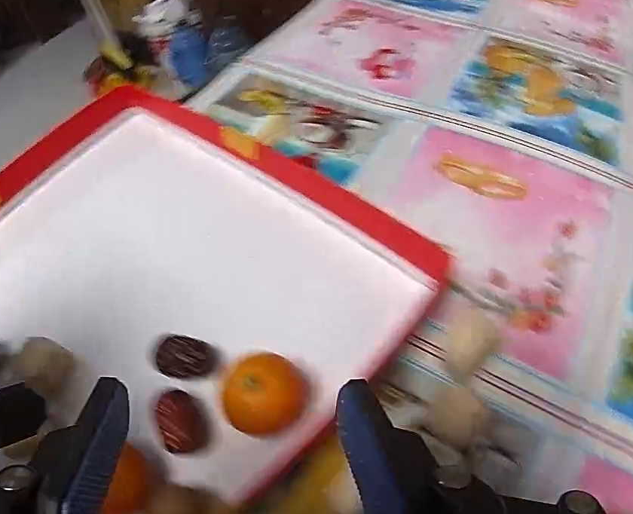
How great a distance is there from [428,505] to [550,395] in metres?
0.123

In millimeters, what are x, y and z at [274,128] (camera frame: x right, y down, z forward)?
(-26, -84, 295)

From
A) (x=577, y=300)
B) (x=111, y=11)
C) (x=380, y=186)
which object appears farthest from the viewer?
(x=111, y=11)

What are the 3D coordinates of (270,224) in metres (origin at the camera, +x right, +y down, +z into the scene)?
(-0.023, -0.016, 0.227)

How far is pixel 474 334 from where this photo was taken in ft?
0.551

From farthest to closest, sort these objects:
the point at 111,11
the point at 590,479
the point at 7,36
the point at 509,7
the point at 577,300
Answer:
the point at 7,36
the point at 111,11
the point at 509,7
the point at 577,300
the point at 590,479

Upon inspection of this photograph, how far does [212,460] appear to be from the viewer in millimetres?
166

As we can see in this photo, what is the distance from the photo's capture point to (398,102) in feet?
0.983

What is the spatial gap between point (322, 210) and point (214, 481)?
0.131m

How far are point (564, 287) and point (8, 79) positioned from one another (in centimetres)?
319.6

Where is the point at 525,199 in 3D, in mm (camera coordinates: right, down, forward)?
(116, -31, 235)

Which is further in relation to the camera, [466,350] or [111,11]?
[111,11]

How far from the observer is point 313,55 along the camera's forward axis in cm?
34.6

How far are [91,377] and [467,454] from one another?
0.167 metres

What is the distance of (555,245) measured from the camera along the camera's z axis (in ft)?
0.705

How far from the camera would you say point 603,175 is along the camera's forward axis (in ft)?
0.780

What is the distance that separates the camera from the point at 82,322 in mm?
210

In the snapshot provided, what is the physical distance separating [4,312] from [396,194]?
232 mm

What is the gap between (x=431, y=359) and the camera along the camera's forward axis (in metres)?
0.185

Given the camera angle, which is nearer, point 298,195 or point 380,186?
point 298,195

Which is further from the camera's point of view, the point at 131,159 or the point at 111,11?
the point at 111,11

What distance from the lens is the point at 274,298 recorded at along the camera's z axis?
0.670 ft

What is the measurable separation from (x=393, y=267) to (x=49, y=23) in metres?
3.551
